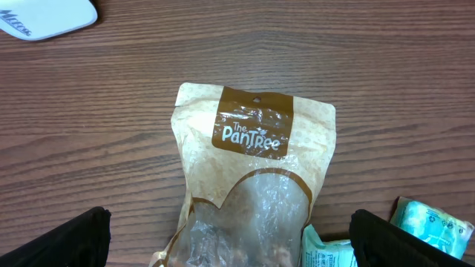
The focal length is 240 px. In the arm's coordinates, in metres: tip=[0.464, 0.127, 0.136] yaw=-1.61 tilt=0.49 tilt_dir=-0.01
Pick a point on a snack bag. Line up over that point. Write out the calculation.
Snack bag: pixel (256, 170)
Spot straight below the gripper: (238, 181)
Error right in the image ≈ 0.017 m
Error up in the image ≈ 0.008 m
Image right, in the arm's axes = (cos(yaw), sin(yaw)) = (cos(-1.61), sin(-1.61)) = (-0.039, -0.999)
Image up, in the arm's axes = (-sin(yaw), cos(yaw)) = (0.999, -0.039)
Move = error right × image right + error up × image up = 0.017 × (-0.039, -0.999) + 0.008 × (0.999, -0.039) = (0.007, -0.017) m
Goal = tip + move = (0.464, 0.127) + (0.007, -0.017) = (0.471, 0.110) m
Distance to move = √(0.007² + (-0.017)²) = 0.018 m
Lined up already (within 0.02 m)? 0.018 < 0.02, so yes
